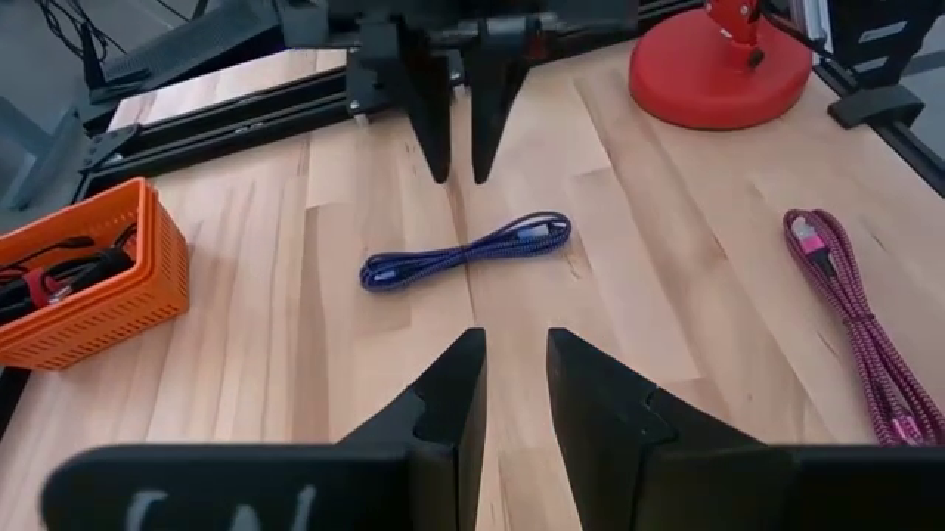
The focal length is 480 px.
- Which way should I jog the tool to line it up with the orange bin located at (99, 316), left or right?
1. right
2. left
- 2
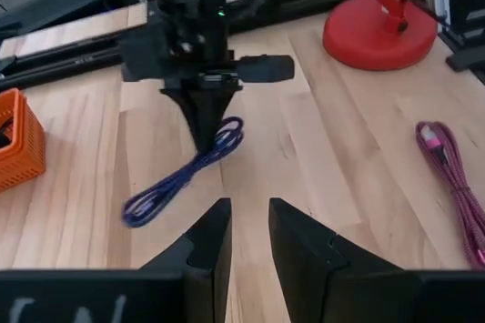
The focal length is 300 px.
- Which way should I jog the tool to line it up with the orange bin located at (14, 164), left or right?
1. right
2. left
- 2
